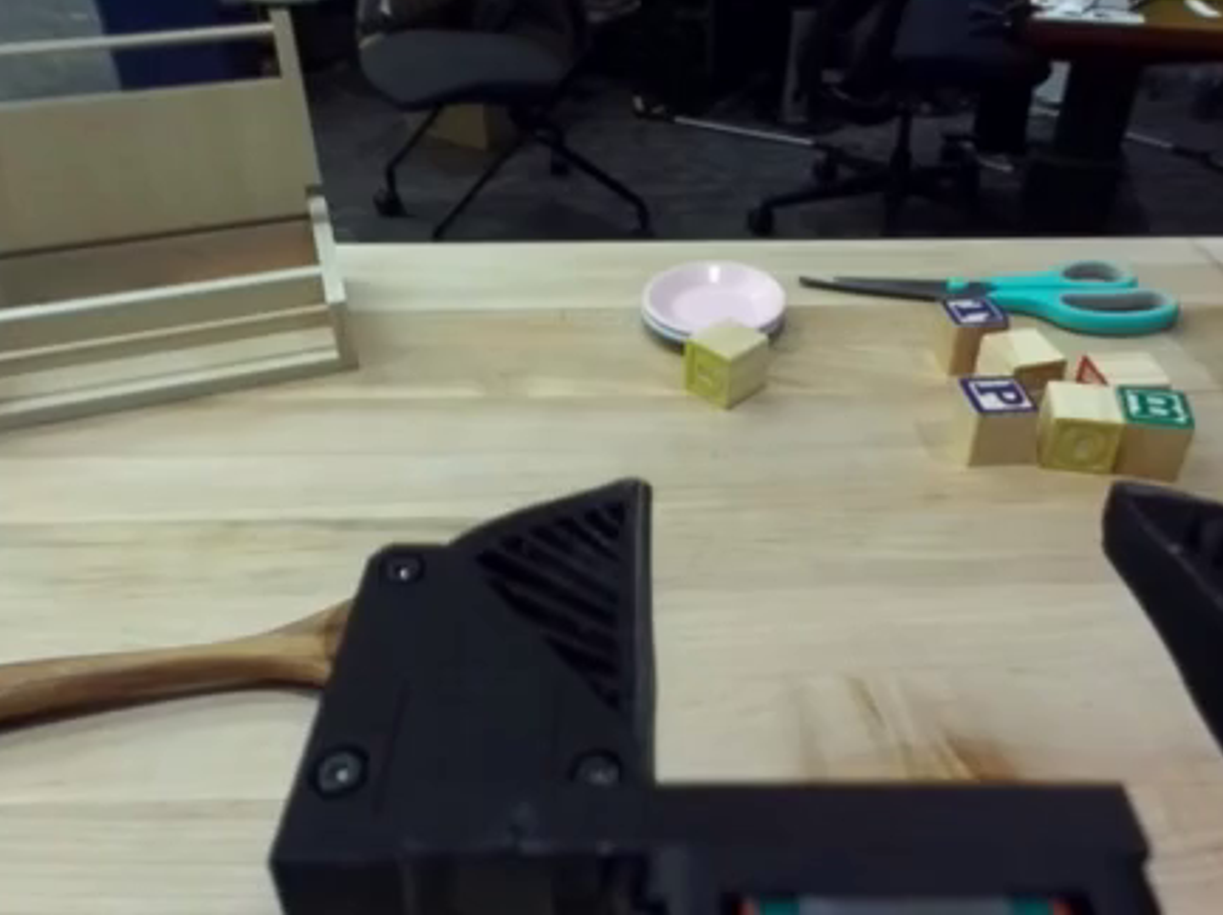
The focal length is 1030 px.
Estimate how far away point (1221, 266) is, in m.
0.642
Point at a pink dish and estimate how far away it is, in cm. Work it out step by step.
Position in the image: (704, 292)
Edges: (642, 298), (783, 293)
Apparent span = √((783 - 642)² + (298 - 293)²) = 141 px
True span ≈ 8.0 cm
Depth = focal length × true span / apparent span = 1030 × 8.0 / 141 = 58.4 cm
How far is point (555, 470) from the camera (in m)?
0.474
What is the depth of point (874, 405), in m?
0.517
